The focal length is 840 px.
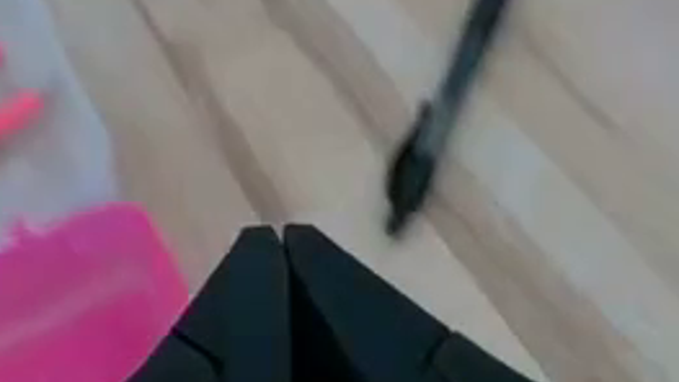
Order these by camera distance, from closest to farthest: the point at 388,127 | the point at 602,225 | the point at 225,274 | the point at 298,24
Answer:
the point at 225,274 < the point at 602,225 < the point at 388,127 < the point at 298,24

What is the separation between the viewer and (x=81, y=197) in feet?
0.950

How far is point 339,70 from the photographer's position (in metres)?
0.323

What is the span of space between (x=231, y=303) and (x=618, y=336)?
0.202 m

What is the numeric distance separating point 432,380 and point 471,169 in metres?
0.230

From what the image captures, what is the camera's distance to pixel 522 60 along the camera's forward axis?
0.319 m

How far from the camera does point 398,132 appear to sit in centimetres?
30.5

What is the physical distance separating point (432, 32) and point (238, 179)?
0.097 metres

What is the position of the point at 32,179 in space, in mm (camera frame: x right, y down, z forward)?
(-115, -4, 300)

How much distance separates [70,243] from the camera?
0.859 feet

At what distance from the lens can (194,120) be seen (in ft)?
1.034

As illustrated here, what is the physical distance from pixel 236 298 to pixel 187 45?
0.269 meters

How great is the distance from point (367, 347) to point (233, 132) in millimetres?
243

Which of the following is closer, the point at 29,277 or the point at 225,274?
the point at 225,274

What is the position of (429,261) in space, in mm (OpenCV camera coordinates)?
(27, 22, 277)

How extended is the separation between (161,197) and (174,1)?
0.102m

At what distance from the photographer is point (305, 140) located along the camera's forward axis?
12.05 inches

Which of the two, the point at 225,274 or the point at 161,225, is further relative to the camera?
the point at 161,225

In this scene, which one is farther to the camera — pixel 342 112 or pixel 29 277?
pixel 342 112

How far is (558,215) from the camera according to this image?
283 millimetres

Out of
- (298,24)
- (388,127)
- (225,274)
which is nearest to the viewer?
(225,274)

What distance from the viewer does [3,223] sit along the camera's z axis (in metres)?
0.289

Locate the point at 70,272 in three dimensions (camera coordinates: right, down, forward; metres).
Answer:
(-0.088, 0.027, 0.267)
